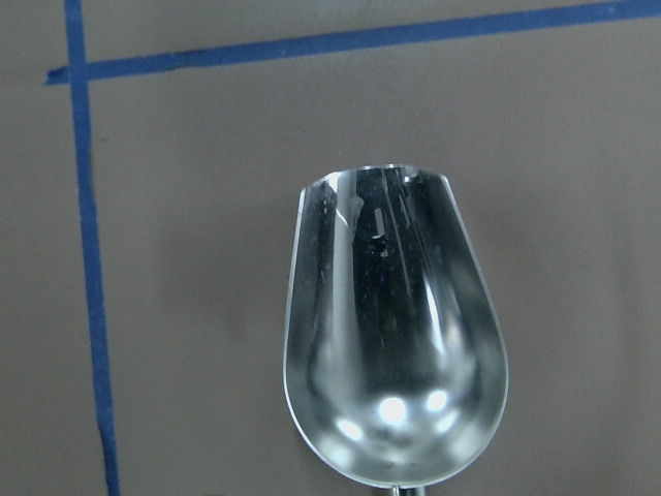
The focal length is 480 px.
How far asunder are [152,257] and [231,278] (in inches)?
1.77

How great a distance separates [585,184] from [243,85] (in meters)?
0.187

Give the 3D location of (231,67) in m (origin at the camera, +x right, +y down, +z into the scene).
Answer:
(-0.054, -0.096, 0.256)

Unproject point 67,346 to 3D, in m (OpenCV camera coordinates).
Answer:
(-0.145, 0.055, 0.261)

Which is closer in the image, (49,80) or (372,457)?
(372,457)

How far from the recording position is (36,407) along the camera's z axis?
26.2 centimetres

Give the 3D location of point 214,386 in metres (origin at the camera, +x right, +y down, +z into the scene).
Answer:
(-0.063, 0.076, 0.257)

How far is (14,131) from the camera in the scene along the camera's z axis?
10.33 inches

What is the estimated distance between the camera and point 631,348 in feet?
0.811

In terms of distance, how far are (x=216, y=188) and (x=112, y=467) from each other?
162 millimetres

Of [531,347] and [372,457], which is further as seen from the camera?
[531,347]

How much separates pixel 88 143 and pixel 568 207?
0.848 ft

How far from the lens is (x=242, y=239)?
256mm

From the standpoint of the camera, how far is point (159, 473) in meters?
0.259

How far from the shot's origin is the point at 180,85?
0.258m

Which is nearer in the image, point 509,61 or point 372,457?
point 372,457

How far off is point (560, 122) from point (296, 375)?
18.6 centimetres

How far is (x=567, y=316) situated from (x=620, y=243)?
0.047 metres

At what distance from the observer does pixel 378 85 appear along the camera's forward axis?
0.828ft

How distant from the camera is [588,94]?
0.812 feet

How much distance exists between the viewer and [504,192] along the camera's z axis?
0.250 m
